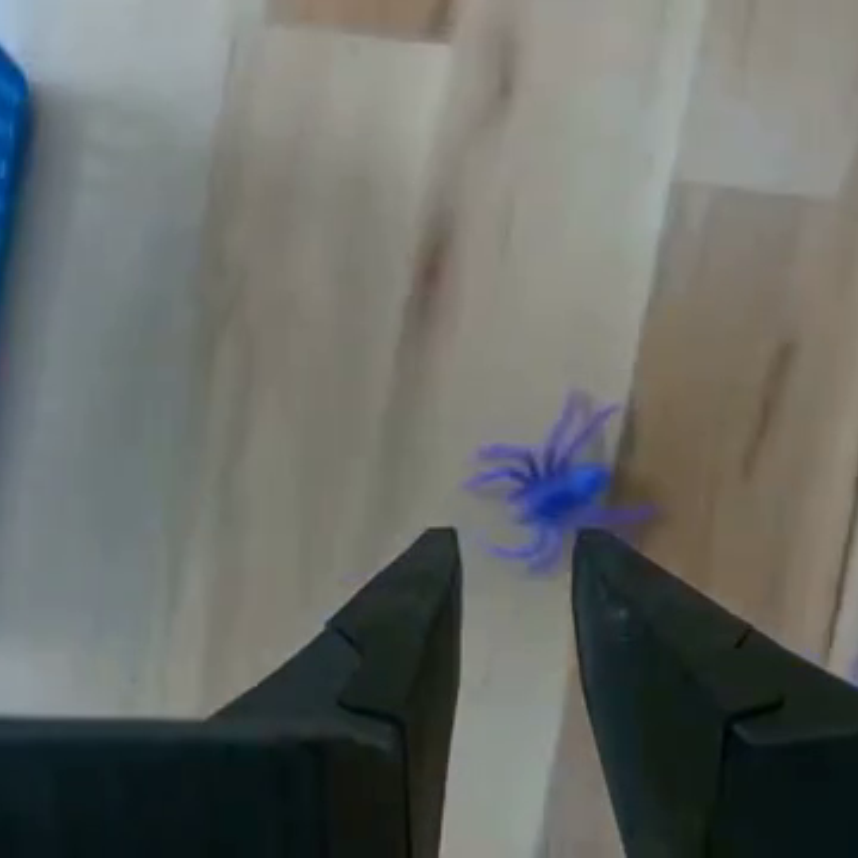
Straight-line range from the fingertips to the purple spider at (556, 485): 3.6 centimetres.
